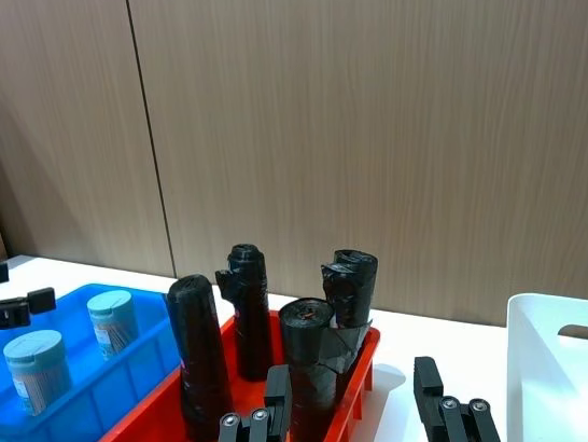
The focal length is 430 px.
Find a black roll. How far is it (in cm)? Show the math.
Position in the image: (207, 400)
Endpoints: (181, 362), (223, 355)
Apparent span = sqrt((223 - 181)^2 + (362 - 355)^2) = 43 px
True span ≈ 3.7 cm
Distance from the camera = focal length * true span / apparent span = 430 * 3.7 / 43 = 37.0 cm
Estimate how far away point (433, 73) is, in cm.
51.0
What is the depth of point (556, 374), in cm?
46.3
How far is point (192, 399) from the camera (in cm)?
38.7
